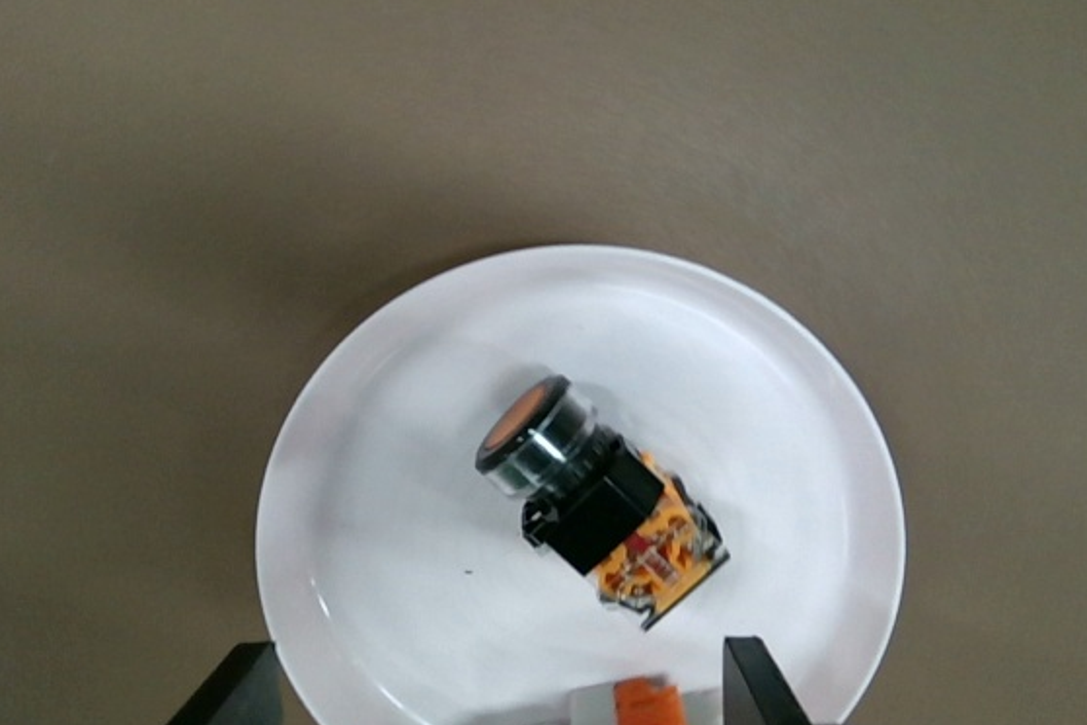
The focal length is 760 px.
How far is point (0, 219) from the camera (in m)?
0.22
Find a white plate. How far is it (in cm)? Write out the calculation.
Position in the image: (431, 638)
Edge pixels: (261, 600), (877, 430)
Size in pixels = √((877 - 261)² + (600 - 430)²) = 639 px
True size ≈ 18.2 cm
Depth = focal length · true size / size in pixels = 760 · 18.2 / 639 = 21.6 cm
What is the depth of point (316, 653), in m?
0.23
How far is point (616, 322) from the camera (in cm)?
21.3
